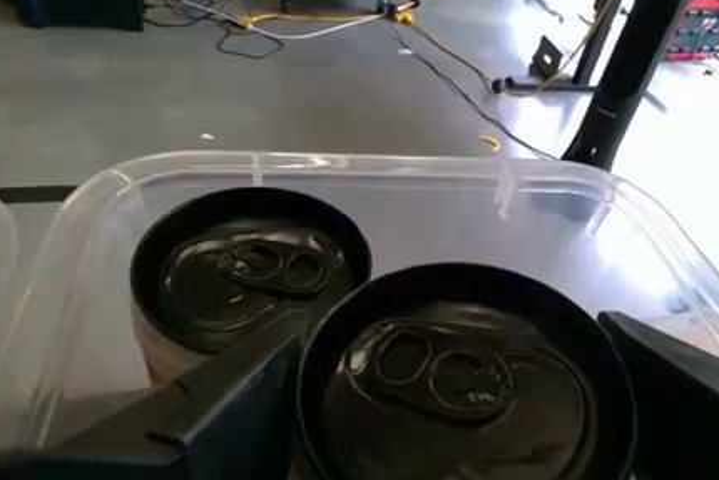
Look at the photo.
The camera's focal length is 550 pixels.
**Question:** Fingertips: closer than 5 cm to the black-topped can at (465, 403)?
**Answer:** Yes.

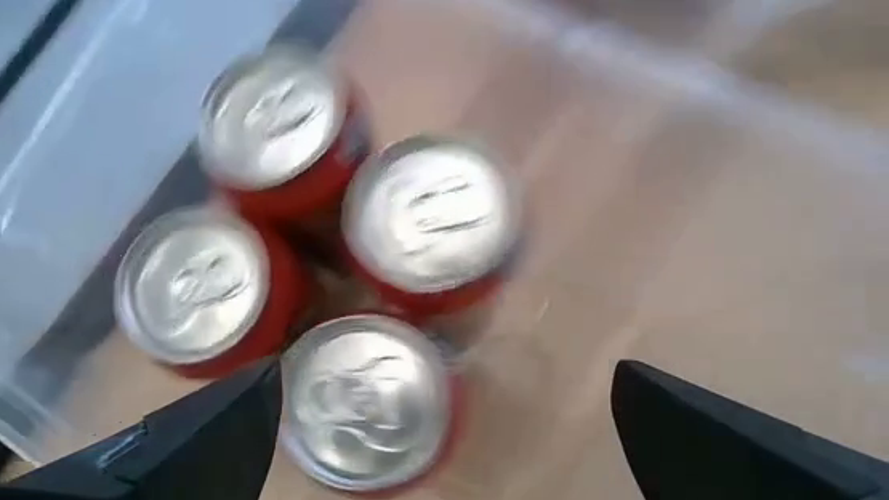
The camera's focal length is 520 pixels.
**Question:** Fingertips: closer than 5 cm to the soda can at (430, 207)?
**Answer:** No.

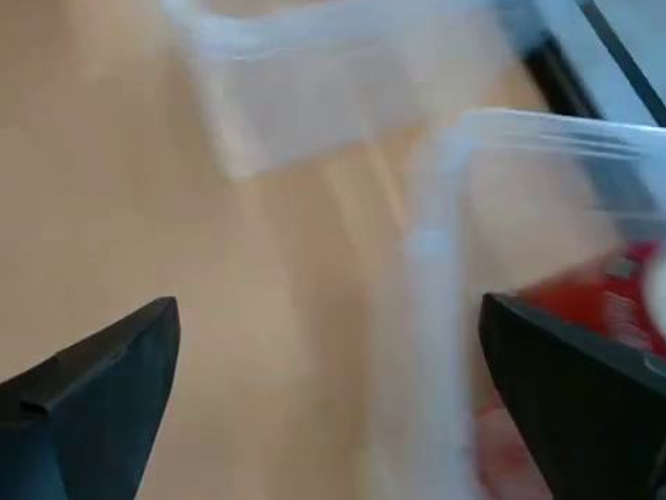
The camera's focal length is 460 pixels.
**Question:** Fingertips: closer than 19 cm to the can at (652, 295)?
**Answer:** Yes.

